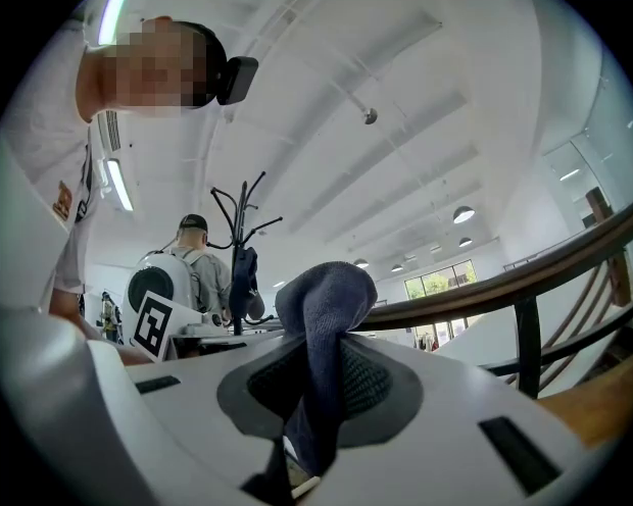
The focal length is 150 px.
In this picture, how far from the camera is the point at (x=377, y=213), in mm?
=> 5095 millimetres
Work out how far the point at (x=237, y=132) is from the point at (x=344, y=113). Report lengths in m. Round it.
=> 2.10 metres
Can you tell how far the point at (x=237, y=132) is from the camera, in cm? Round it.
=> 241 centimetres
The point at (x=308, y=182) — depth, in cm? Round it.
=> 394 centimetres
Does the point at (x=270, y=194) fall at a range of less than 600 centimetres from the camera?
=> yep
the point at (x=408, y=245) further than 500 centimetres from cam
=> yep
